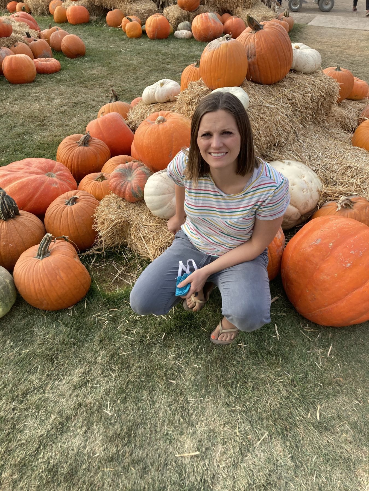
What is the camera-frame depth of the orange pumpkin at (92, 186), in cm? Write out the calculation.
Edges: (77, 188), (110, 188)
Actual span across the view ≈ 31.9 cm
Apparent span = 110 - 77 = 33 px
Focal length ≈ 330 px
Depth = focal length × actual span / apparent span = 330 × 31.9 / 33 = 319.0 cm
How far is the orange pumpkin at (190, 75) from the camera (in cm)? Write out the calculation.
Edges: (198, 59), (180, 91)
Actual span across the view ≈ 43.4 cm
Apparent span = √((198 - 180)² + (91 - 59)²) = 37 px
Depth = focal length × actual span / apparent span = 330 × 43.4 / 37 = 387.1 cm
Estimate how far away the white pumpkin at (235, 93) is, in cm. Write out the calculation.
Edges: (213, 90), (248, 106)
Actual span across the view ≈ 37.0 cm
Apparent span = √((248 - 213)² + (106 - 90)²) = 38 px
Depth = focal length × actual span / apparent span = 330 × 37.0 / 38 = 321.3 cm
